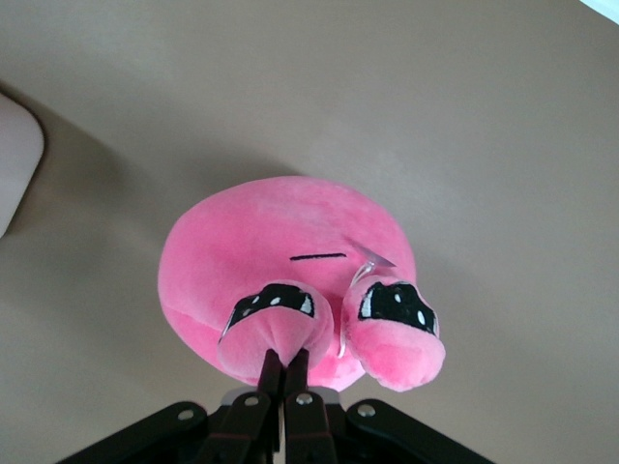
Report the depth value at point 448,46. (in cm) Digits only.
44
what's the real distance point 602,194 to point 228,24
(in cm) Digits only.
50
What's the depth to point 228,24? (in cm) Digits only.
44
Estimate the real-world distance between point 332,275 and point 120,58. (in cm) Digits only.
41
